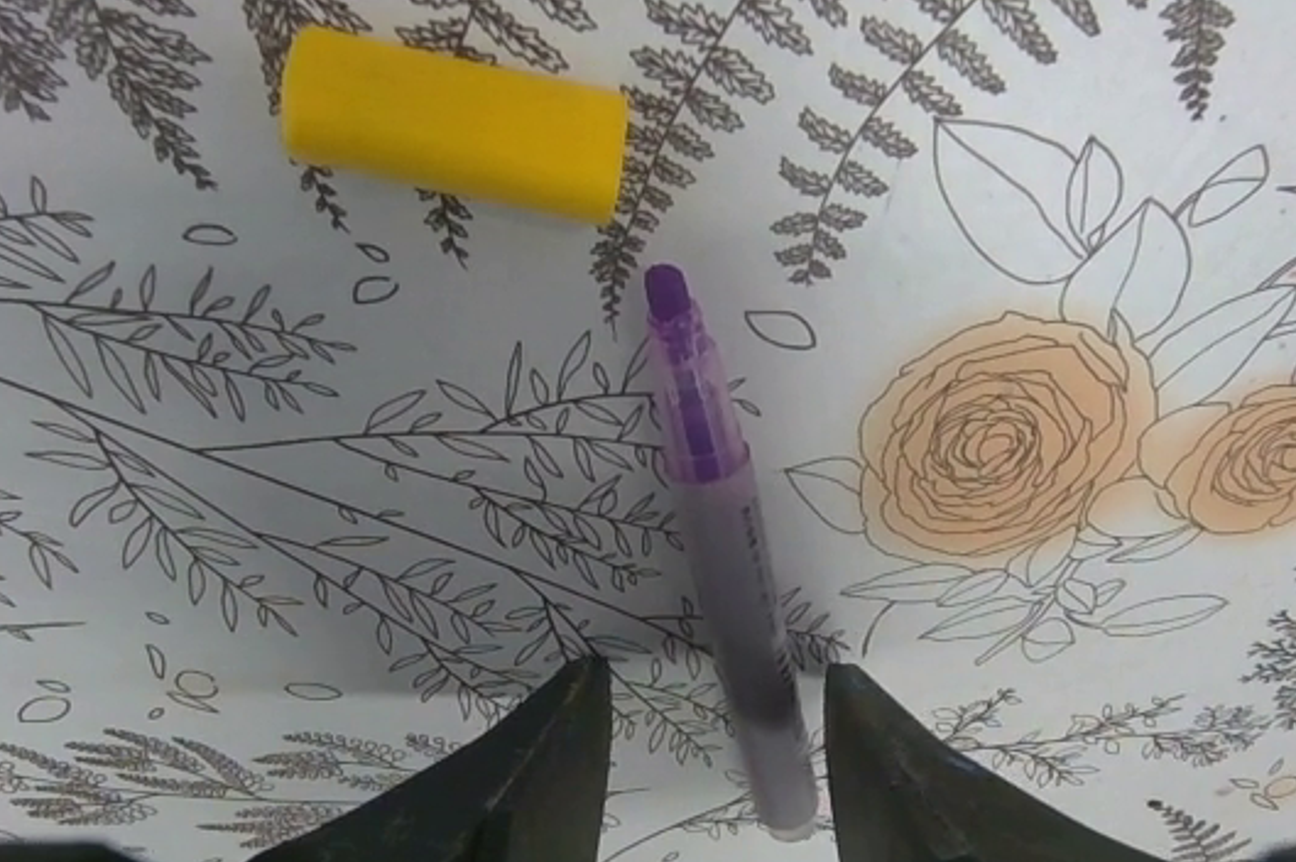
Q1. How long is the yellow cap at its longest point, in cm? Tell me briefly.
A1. I'd put the yellow cap at 3.0 cm.

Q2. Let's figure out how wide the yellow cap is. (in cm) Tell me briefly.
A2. Around 1.2 cm across.

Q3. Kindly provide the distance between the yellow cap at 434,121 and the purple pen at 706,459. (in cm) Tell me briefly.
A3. About 4.8 cm, straight-line.

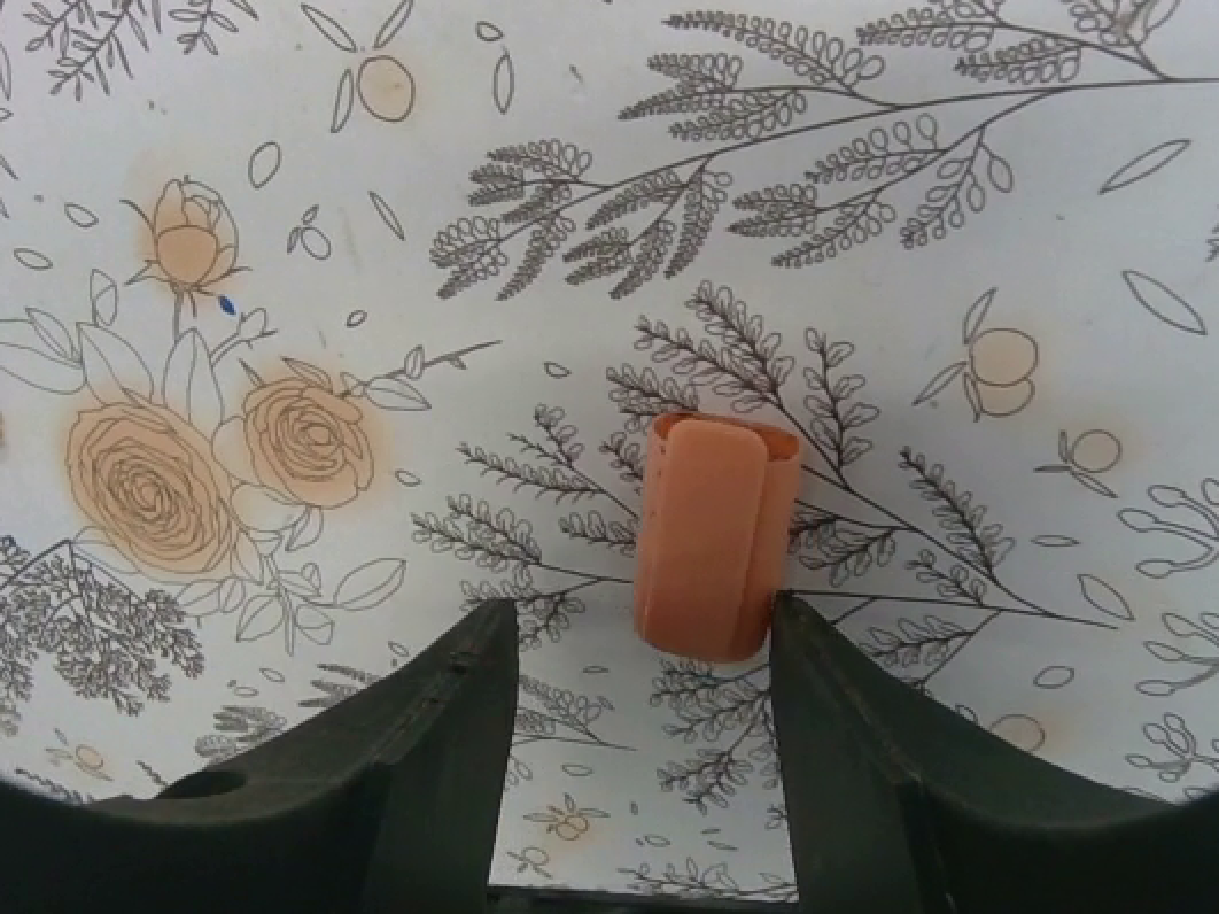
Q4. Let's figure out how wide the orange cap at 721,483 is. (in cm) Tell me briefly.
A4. Around 2.3 cm across.

